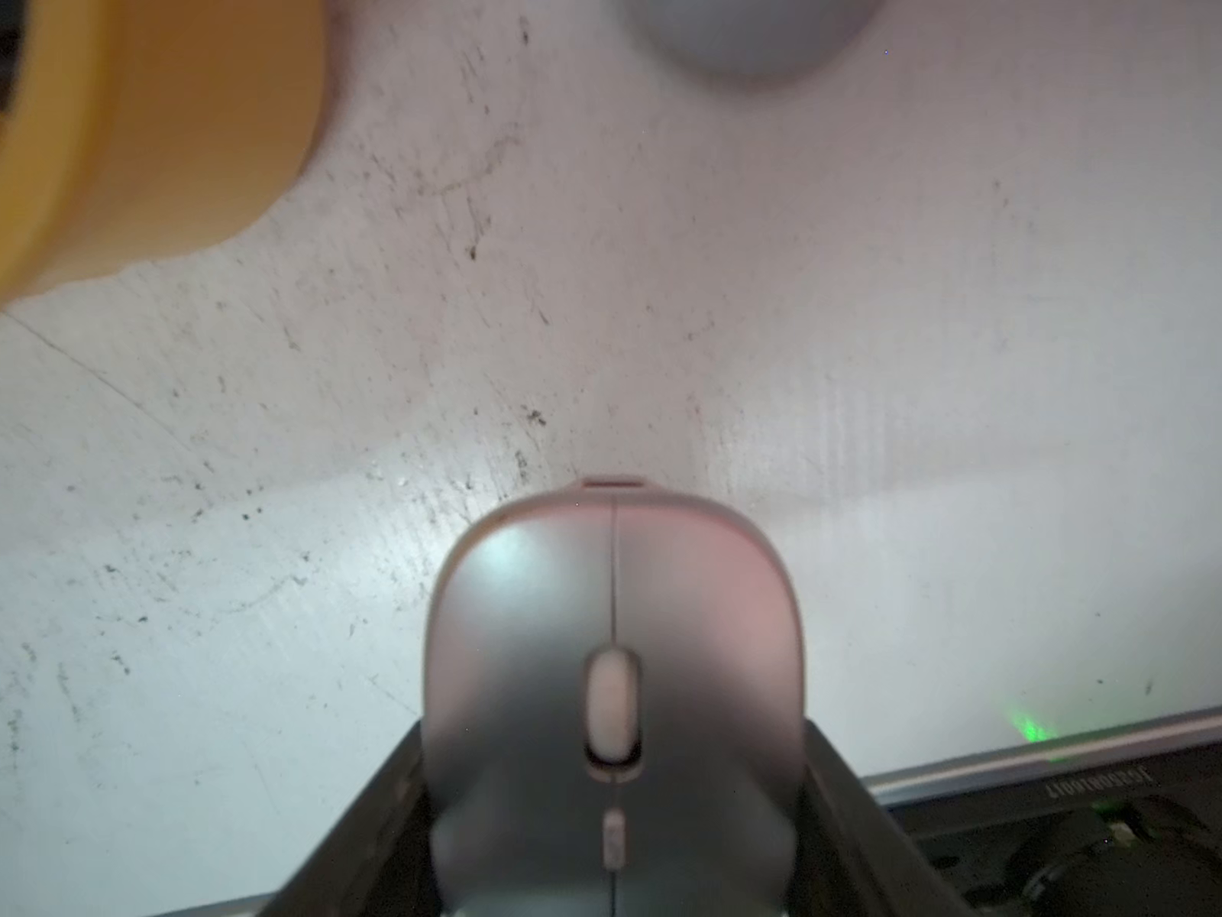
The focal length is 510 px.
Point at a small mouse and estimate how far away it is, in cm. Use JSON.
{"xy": [615, 666], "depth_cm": 6.9}
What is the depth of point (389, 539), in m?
0.139
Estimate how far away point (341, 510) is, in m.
0.135
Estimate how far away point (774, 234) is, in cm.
11.6
